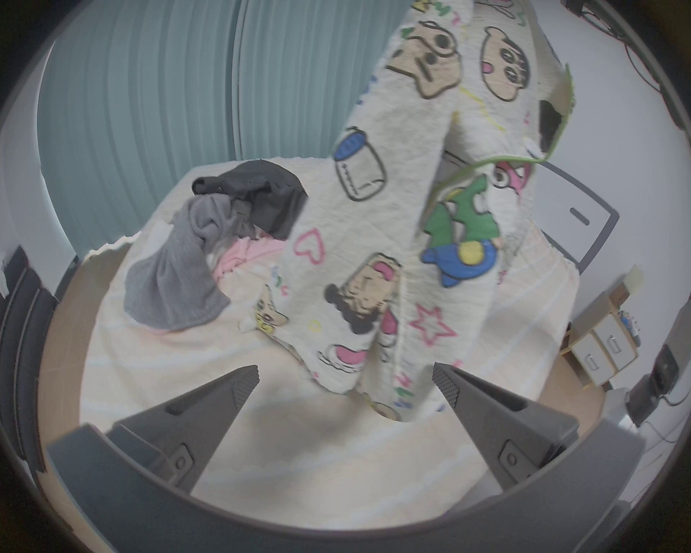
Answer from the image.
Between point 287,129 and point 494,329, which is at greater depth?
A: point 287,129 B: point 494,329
A
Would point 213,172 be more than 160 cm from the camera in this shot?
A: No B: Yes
A
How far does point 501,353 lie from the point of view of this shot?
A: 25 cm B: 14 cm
A
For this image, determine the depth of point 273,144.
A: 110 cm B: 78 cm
A
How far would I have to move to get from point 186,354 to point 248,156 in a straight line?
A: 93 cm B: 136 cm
B
